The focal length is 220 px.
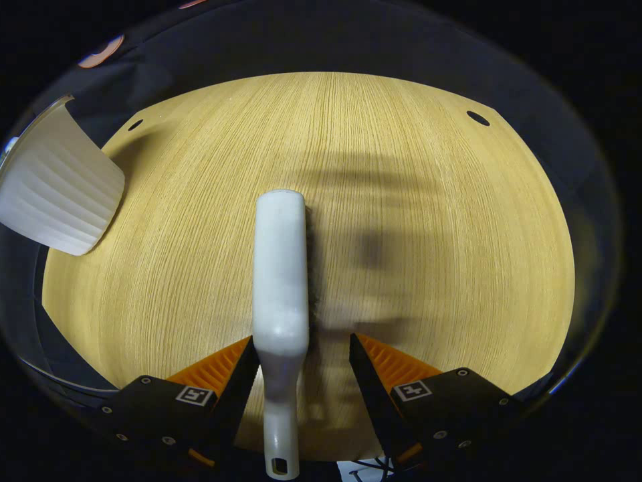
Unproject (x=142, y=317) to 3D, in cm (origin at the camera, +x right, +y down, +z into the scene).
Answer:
(-17.7, 8.8, 14.6)

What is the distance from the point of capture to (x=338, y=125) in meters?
0.228

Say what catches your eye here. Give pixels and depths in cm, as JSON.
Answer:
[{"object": "broom", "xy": [281, 268], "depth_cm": 12.6}]

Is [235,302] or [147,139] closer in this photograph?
[235,302]

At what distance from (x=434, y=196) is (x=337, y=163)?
0.105 metres

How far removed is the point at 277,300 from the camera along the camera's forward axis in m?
0.119

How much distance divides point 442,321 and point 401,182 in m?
0.151

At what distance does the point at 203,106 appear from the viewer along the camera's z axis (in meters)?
0.271

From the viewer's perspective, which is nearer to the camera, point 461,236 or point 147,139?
point 461,236

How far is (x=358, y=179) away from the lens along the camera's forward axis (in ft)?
0.646

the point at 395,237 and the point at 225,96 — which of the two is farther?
the point at 225,96

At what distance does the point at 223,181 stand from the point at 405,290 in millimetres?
208

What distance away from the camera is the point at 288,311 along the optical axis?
11.8 centimetres

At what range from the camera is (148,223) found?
18.3 cm

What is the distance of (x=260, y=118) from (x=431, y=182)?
0.234m

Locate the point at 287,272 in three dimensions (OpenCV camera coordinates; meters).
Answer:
(-0.020, 0.021, 0.126)

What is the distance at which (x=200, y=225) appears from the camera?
0.594ft

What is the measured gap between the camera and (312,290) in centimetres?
16.1
